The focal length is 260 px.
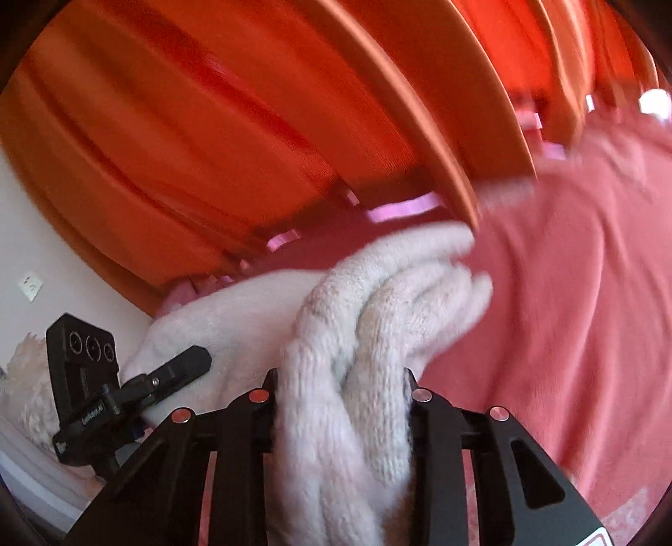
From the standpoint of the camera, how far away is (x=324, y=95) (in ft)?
0.972

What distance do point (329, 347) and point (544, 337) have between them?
0.225 meters

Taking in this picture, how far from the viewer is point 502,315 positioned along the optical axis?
0.223m

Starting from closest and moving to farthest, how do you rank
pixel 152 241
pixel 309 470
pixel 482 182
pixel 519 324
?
pixel 309 470 < pixel 519 324 < pixel 482 182 < pixel 152 241

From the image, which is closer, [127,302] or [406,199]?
[406,199]

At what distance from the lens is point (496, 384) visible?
0.621 ft

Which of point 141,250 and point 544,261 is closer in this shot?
point 544,261

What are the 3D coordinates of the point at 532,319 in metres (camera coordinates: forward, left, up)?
(0.202, -0.193, -0.040)

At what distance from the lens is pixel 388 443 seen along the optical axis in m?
0.067

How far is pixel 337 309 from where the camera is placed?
0.325ft

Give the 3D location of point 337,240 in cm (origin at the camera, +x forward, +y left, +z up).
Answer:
(50.2, 0.3, 7.6)

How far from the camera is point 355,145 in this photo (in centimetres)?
36.5

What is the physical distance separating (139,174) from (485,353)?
2.105 ft

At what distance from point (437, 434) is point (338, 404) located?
3.4 cm

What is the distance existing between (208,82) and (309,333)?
1.386 feet

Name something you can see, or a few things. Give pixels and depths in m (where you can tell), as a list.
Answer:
- white knitted garment (348, 378): 0.089 m
- pink bed (567, 294)

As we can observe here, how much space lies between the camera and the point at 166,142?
13.67 inches

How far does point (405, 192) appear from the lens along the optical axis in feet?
1.368
